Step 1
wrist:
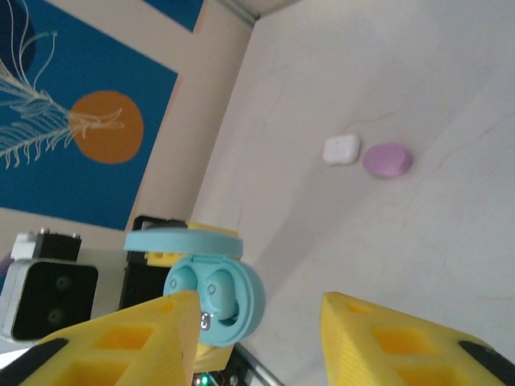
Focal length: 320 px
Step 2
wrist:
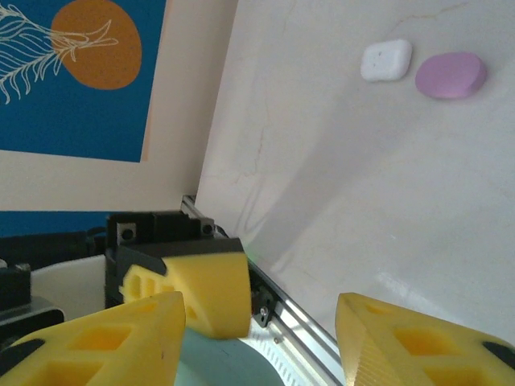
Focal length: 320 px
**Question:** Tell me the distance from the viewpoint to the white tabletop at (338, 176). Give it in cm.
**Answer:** It's 43.5 cm away.

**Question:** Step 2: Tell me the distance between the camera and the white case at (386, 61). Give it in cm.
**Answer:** 36.1 cm or so.

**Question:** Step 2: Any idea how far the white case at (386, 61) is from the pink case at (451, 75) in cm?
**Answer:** Around 8.0 cm.

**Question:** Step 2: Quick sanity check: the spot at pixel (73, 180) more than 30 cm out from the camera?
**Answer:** yes

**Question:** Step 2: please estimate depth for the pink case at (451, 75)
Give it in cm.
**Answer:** It's 30.1 cm away.

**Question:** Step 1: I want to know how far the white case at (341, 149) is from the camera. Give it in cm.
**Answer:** The camera is 47.1 cm from the white case at (341, 149).

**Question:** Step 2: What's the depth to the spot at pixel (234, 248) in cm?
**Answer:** Looks like 14.1 cm.

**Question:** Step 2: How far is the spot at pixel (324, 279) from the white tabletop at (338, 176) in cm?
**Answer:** It's about 14.7 cm.

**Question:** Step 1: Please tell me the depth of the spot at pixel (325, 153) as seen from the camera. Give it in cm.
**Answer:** That's 49.3 cm.

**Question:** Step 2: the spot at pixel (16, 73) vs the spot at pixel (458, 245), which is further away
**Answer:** The spot at pixel (16, 73) is more distant.

